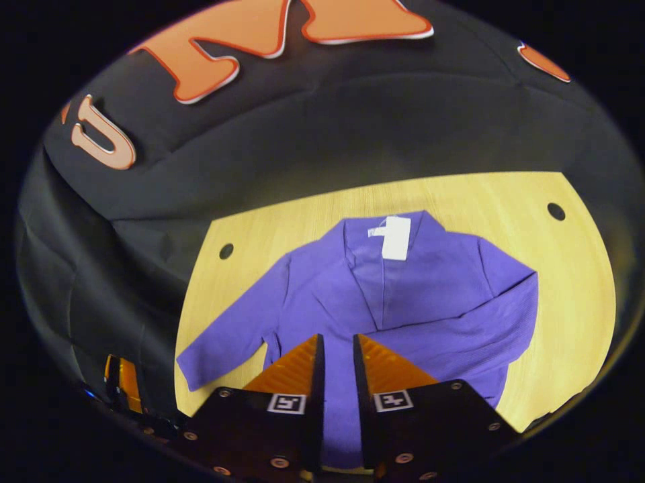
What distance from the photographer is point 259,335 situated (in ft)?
1.257

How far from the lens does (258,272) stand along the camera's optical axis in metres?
0.478

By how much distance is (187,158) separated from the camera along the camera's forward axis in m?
0.356

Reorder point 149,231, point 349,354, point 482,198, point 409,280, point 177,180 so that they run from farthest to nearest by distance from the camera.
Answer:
point 149,231, point 177,180, point 482,198, point 409,280, point 349,354

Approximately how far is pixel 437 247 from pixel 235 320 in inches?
17.50

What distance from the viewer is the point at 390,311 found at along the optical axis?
0.310 meters

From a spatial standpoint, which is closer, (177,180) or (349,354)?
(349,354)

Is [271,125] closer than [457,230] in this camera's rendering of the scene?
Yes

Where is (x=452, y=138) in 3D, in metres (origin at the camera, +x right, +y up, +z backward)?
(0.235, 0.218, -0.301)

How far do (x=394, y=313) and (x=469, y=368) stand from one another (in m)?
0.164

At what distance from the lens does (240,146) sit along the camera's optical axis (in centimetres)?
34.7

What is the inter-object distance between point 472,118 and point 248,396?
0.458m

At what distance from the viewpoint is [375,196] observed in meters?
0.491

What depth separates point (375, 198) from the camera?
0.487m

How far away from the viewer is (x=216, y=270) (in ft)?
1.764

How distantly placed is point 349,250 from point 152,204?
0.612 metres

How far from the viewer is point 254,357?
1.188ft

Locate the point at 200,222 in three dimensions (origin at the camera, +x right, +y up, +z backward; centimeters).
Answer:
(-42.9, 7.9, -67.3)

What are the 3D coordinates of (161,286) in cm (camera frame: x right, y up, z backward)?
(-72.7, -21.9, -75.5)

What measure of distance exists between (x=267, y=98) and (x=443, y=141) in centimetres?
31.1

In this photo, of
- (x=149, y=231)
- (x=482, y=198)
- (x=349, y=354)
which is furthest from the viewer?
(x=149, y=231)

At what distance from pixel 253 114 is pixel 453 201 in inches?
17.09
